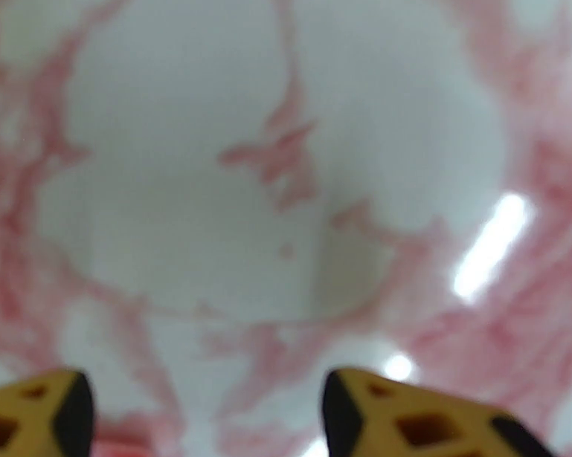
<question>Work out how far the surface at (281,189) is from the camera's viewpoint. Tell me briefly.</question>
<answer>The camera is 4.0 inches from the surface at (281,189).</answer>
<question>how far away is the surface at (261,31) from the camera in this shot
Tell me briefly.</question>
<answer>I'd estimate 3.6 inches.</answer>
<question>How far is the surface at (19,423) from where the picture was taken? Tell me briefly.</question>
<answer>About 2.6 inches from the camera.</answer>
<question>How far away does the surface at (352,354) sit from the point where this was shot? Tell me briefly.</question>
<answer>Looks like 4.6 inches.</answer>
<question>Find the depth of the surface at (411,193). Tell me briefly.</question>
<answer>Looks like 4.0 inches.</answer>
